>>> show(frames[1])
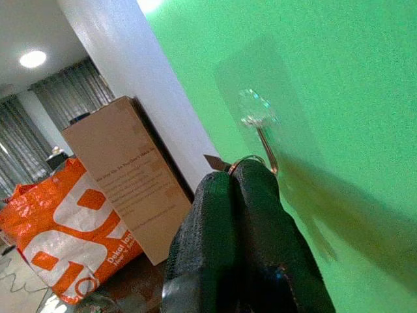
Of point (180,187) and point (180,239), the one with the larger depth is point (180,187).
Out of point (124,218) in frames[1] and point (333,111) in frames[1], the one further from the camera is point (124,218) in frames[1].
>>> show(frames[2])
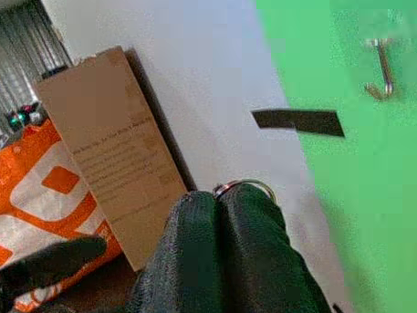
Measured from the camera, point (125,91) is 62 cm away.
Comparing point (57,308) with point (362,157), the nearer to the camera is point (362,157).
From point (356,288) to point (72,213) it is 58 cm.
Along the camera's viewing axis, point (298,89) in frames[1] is 8 cm out.
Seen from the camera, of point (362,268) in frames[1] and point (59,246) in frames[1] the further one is point (59,246) in frames[1].
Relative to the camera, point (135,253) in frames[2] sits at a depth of 68 cm.
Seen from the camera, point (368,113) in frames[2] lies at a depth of 18 cm.
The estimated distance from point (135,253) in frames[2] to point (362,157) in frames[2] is 56 cm.
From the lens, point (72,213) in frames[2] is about 71 cm away.
